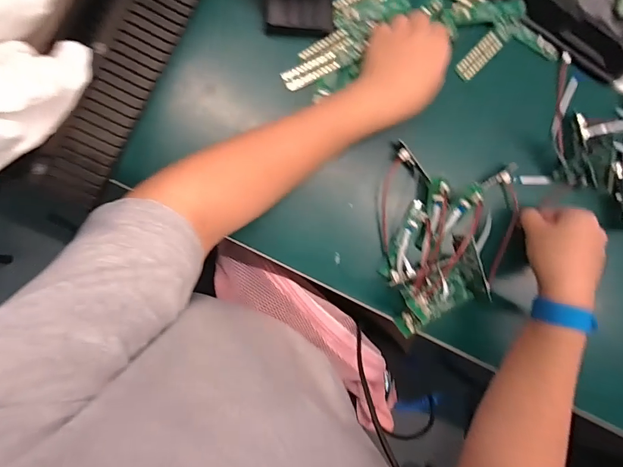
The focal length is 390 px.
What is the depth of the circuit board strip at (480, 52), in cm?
41.7
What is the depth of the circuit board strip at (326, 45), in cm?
39.5
